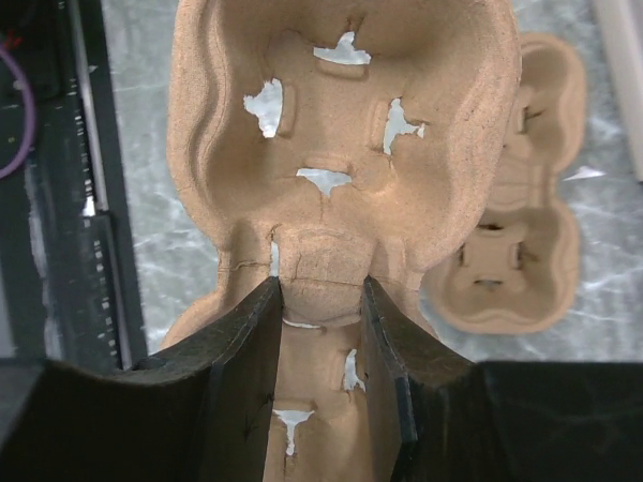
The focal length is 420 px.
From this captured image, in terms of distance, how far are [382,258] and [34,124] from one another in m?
0.440

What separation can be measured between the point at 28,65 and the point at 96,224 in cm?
17.4

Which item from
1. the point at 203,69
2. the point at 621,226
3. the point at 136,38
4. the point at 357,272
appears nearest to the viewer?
the point at 203,69

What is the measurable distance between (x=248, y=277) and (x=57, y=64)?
40.7cm

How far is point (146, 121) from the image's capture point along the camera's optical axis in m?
0.414

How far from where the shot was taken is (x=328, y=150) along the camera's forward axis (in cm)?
17.4

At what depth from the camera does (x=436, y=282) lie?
31.6 centimetres

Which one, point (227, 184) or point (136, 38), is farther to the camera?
point (136, 38)

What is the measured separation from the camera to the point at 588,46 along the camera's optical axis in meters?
0.330

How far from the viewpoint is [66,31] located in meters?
0.429

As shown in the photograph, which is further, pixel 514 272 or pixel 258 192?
pixel 514 272

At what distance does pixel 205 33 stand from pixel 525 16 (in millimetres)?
321

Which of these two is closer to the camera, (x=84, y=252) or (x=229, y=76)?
(x=229, y=76)

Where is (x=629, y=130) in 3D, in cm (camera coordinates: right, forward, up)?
(24.2, 31.7, 8.7)

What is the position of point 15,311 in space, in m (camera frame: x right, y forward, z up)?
(-0.321, 0.451, -0.074)

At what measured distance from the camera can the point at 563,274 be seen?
0.289 meters

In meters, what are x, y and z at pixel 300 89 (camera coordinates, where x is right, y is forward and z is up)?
(-0.008, 0.168, 0.061)

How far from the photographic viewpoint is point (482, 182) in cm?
14.0

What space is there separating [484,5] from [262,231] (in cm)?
10.3

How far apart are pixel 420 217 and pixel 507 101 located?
0.049 m

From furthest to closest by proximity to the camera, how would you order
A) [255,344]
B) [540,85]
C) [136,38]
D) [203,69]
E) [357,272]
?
[136,38], [540,85], [357,272], [203,69], [255,344]

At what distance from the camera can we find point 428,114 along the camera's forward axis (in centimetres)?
15.3

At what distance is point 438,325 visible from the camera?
36.7 centimetres
